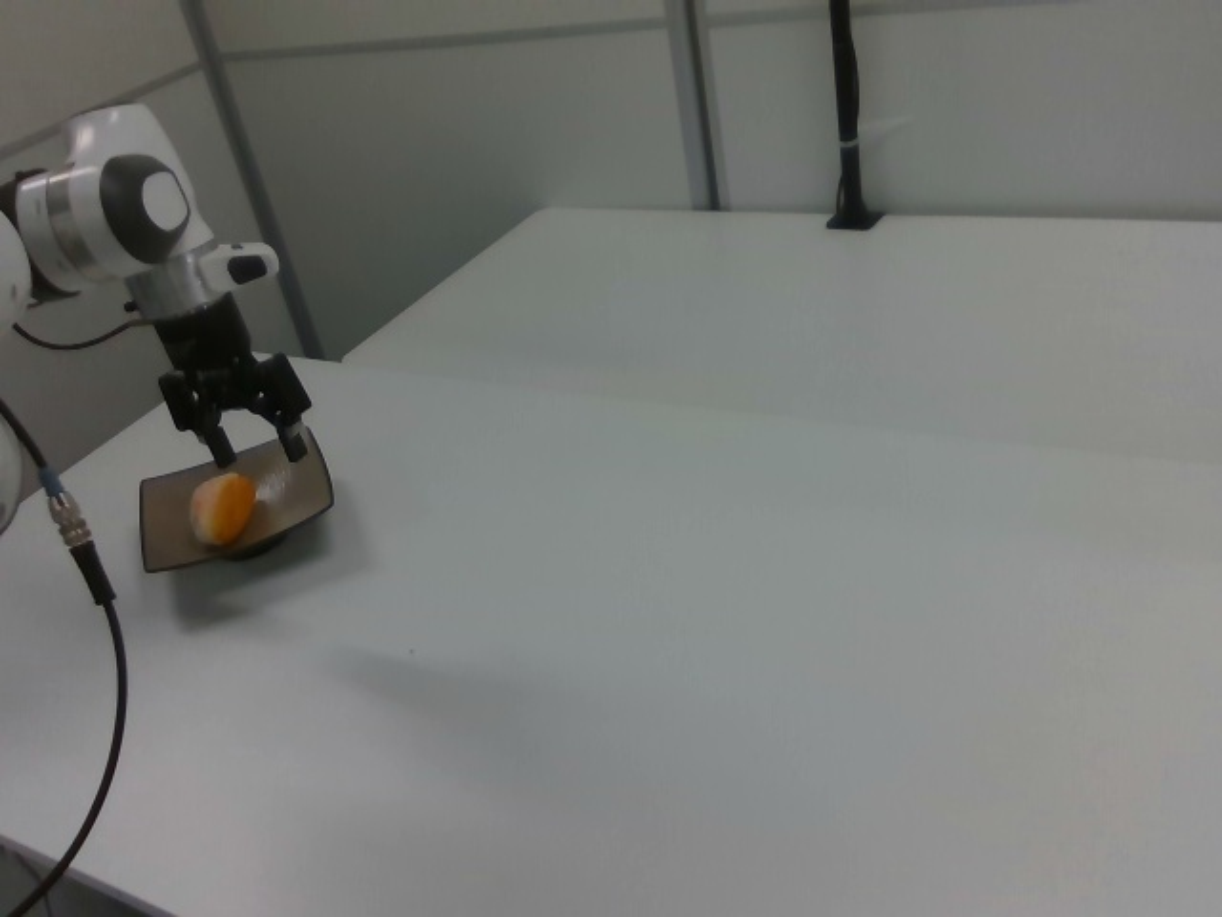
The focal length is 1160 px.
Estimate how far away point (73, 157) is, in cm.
93.5
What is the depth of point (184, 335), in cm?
104.4
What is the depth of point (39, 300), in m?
0.951
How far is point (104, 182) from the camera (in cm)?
90.3
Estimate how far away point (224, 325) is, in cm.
105.8
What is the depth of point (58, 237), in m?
0.905
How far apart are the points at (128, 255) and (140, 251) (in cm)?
1.0
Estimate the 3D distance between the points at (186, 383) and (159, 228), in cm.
22.2
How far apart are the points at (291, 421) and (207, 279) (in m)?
0.147
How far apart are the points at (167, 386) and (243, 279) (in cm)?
15.1
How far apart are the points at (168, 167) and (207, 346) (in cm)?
15.9
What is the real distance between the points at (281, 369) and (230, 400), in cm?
6.7
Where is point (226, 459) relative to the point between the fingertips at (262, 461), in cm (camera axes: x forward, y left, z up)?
1.5, 4.1, 0.2
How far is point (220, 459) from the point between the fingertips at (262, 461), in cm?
4.5
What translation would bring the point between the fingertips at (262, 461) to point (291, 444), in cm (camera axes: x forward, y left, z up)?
-3.6, -3.8, 1.6
